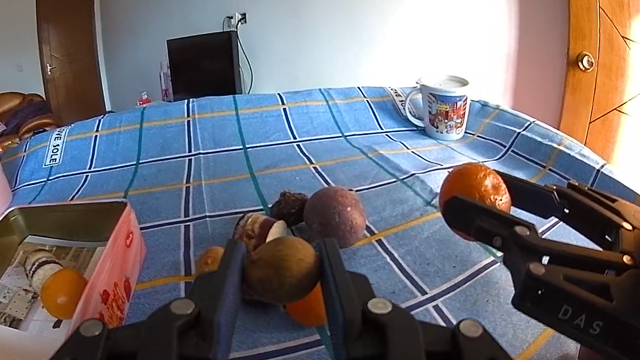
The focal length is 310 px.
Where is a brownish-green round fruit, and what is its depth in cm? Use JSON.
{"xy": [282, 270], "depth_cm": 10.4}
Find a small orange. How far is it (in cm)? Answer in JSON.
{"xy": [62, 291], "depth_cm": 15.2}
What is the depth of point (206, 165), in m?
0.395
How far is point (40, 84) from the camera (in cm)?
302.0
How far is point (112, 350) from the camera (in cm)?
6.2
